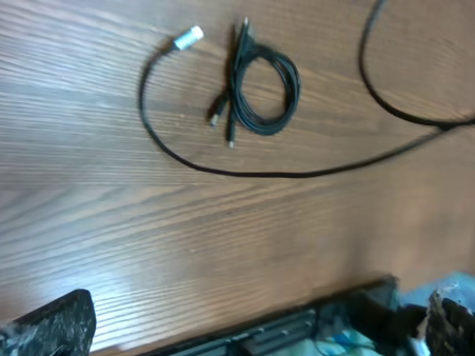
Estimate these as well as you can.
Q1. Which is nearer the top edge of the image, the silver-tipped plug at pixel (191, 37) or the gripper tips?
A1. the silver-tipped plug at pixel (191, 37)

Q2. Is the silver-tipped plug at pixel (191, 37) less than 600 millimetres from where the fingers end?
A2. yes

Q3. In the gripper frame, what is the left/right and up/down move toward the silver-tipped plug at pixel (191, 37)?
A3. left: 79 millimetres, up: 58 millimetres

